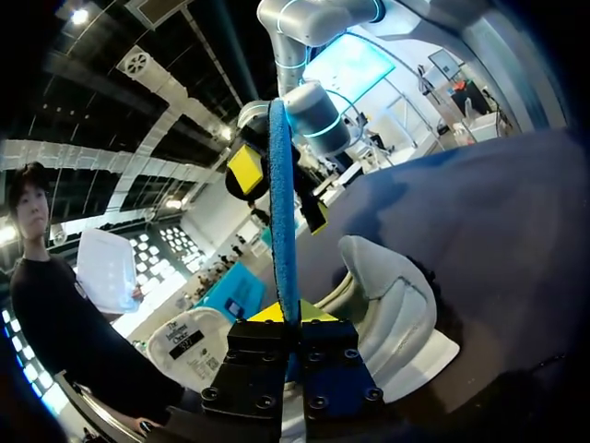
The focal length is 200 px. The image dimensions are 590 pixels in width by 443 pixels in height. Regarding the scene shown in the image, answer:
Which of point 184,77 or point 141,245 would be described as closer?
point 184,77

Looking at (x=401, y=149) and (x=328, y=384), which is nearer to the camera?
(x=328, y=384)

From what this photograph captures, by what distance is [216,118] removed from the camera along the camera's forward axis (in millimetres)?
5837

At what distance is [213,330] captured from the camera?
0.141 metres

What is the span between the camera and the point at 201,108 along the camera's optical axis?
5.002 m

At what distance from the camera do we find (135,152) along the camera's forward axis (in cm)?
416.6

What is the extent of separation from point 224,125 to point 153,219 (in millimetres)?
5169

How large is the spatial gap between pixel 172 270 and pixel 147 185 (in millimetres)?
3709

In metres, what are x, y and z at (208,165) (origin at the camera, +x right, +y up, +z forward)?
(-3.614, 2.567, 7.489)

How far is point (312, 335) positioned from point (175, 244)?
9.112m

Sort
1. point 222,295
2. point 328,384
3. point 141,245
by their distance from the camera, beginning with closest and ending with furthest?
point 328,384
point 222,295
point 141,245

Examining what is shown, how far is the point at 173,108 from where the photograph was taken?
4151 millimetres

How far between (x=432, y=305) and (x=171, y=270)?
8.993m

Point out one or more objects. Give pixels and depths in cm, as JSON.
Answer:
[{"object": "blue-edged insole", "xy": [281, 212], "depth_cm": 8.1}]

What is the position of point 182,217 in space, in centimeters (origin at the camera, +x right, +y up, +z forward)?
(-499.2, 38.4, 772.4)

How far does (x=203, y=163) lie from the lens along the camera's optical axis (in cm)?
732.7

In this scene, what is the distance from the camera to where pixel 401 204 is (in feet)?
1.168

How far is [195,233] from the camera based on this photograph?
780.1 centimetres
